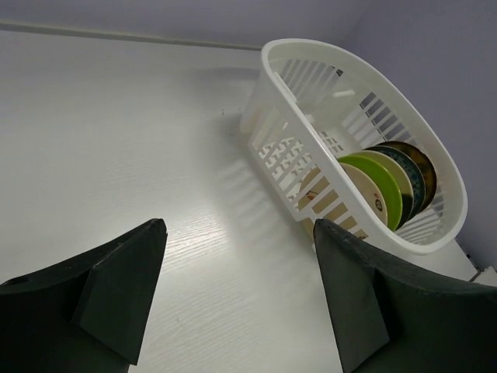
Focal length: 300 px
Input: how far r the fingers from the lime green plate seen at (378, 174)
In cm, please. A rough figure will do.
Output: About 37 centimetres from the lime green plate seen at (378, 174).
